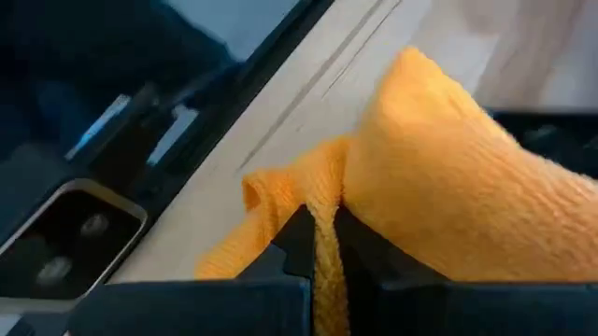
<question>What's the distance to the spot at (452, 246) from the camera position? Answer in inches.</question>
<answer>3.3</answer>
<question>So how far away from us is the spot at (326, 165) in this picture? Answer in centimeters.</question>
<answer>10.2</answer>
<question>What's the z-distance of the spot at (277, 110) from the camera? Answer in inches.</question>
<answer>6.3</answer>
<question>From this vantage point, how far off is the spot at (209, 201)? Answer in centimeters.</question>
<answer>14.1</answer>
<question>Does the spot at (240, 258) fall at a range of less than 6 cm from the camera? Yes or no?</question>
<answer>no</answer>
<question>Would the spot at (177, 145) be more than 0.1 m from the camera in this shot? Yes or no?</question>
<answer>yes</answer>
